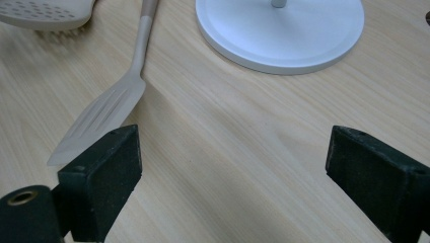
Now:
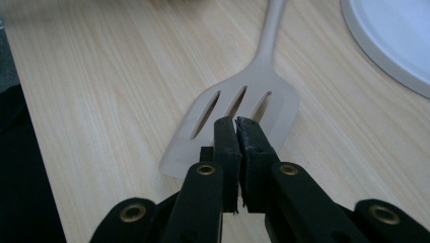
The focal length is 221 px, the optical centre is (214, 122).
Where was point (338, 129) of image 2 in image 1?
[198, 106]
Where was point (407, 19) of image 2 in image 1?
[240, 18]
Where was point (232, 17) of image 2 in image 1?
[113, 44]
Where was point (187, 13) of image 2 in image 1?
[76, 48]
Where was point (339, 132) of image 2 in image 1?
[199, 108]
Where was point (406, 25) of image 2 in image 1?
[240, 22]
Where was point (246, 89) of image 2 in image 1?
[116, 92]
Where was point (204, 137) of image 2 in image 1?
[80, 132]
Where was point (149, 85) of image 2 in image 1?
[48, 108]
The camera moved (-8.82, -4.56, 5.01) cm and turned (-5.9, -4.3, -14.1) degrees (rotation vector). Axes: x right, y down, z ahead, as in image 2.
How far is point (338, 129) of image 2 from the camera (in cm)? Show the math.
In image 1: (198, 106)
Lens distortion: small
Without the rotation = (198, 106) rotated by (5.9, 4.3, 14.1) degrees = (222, 82)
Disparity in x = 222 - 338 = -116 px
Pixels from centre = 222 - 214 = 8 px
Depth = (focal length * move right - pixels from centre * move ahead) / disparity = (221 * (-8.82) - 8 * 5.01) / (-116) = (-1949.22 - 40.08) / (-116) = -1989.3 / (-116) = 17.1 cm
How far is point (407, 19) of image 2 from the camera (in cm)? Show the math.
In image 1: (240, 18)
Lens distortion: small
Without the rotation = (240, 18) rotated by (5.9, 4.3, 14.1) degrees = (288, -1)
Disparity in x = 288 - 407 = -119 px
Pixels from centre = 288 - 214 = 74 px
Depth = (focal length * move right - pixels from centre * move ahead) / disparity = (221 * (-8.82) - 74 * 5.01) / (-119) = (-1949.22 - 370.74) / (-119) = -2319.96 / (-119) = 19.5 cm
